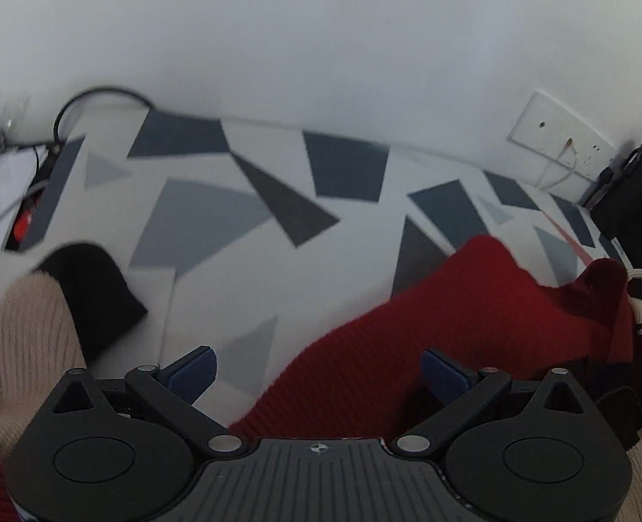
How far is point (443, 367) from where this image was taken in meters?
0.11

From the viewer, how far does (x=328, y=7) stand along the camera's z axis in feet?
0.80

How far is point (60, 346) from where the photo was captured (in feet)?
0.41

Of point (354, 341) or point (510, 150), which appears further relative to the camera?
point (510, 150)

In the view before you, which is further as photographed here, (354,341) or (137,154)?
(137,154)

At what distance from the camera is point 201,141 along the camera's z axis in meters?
0.29

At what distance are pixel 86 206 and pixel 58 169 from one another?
73 mm

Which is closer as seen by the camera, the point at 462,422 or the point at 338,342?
the point at 462,422

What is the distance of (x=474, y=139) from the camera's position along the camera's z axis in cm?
37.8

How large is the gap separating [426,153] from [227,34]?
28.2 centimetres

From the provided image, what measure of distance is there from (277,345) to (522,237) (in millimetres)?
328

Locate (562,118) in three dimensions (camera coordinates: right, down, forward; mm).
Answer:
(349, -213, 337)

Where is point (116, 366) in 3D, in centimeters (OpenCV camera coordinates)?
(-12.3, 6.2, 15.8)

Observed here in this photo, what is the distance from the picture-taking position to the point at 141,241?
0.22m

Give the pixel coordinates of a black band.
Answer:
(87,290)

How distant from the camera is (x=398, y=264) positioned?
26.5 cm

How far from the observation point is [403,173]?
349 mm

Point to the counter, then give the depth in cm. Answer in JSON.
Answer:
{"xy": [238, 204], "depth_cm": 26.0}

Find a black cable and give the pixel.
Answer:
(100,89)

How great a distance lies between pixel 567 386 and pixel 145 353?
0.21 metres
